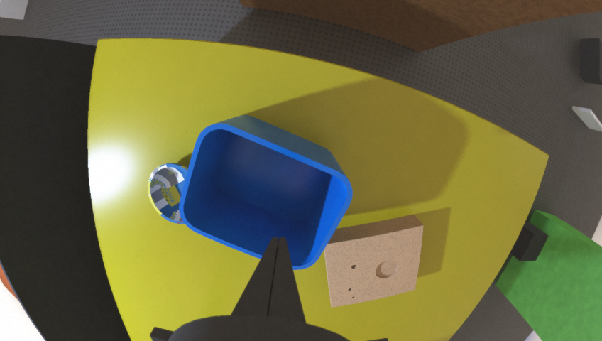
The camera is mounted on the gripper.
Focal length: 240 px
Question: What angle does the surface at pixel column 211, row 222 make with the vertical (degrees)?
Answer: 0 deg

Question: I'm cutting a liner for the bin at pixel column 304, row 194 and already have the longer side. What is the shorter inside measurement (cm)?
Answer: 10.8 cm

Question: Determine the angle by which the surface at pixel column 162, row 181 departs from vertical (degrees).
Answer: 46 deg

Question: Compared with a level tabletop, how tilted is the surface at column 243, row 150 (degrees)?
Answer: 0 deg

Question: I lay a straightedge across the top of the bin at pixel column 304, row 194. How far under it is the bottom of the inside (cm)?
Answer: 10.3 cm

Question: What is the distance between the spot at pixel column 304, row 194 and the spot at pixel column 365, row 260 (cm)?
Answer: 13.3 cm

